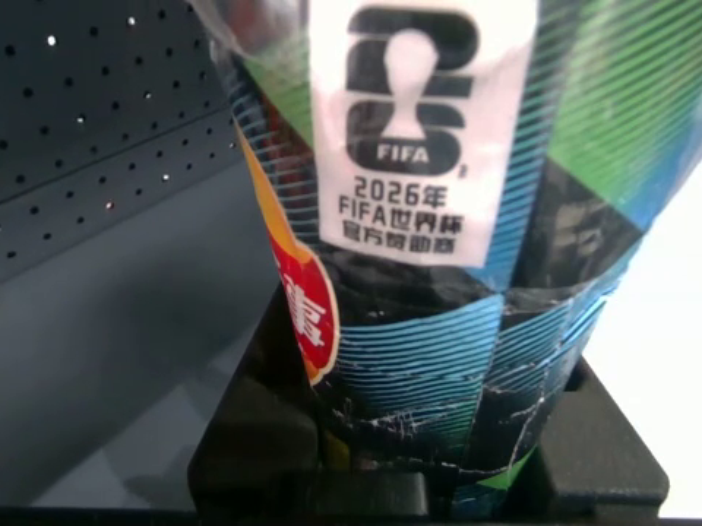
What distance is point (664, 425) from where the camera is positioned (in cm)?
35.7

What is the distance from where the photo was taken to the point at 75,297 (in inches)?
12.77

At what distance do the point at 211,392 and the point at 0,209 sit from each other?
17.9cm

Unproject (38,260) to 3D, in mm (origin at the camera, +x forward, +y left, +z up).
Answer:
(341, 221, 1)

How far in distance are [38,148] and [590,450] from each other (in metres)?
0.35

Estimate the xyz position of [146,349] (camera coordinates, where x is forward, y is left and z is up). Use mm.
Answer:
(303, 128, -55)

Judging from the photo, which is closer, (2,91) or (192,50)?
(2,91)

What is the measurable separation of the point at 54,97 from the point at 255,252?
0.17 meters

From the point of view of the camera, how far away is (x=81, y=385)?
0.916 ft

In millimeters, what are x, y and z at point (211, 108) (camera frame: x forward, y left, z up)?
(409, 118, 131)

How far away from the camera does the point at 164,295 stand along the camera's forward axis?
0.34 m

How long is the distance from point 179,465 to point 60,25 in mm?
263

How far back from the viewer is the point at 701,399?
38.2cm

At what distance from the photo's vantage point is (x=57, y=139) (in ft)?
1.03

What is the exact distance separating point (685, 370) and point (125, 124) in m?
0.48

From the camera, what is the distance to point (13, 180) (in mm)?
304

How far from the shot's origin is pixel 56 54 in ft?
0.95

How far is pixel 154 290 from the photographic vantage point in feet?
1.11

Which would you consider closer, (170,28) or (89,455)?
(89,455)

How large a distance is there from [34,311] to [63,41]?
0.555 feet
